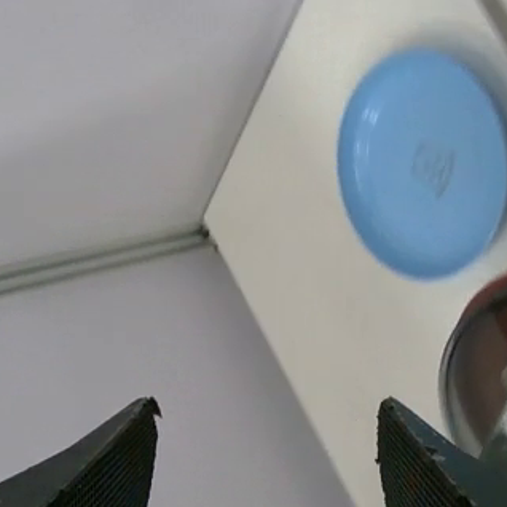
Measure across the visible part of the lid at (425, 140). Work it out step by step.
Physical size: about 19.6 cm
Edges: (425, 50), (425, 278)
Size in the image = 278 - 50 = 228 px
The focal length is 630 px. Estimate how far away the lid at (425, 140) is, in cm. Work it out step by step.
Distance = focal length * physical size / size in the image = 630 * 19.6 / 228 = 54.2 cm
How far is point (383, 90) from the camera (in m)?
0.57
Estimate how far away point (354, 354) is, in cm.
73.4
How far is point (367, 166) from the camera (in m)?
0.62
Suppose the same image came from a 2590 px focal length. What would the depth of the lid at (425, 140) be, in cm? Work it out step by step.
Distance = focal length * physical size / size in the image = 2590 * 19.6 / 228 = 222.6 cm
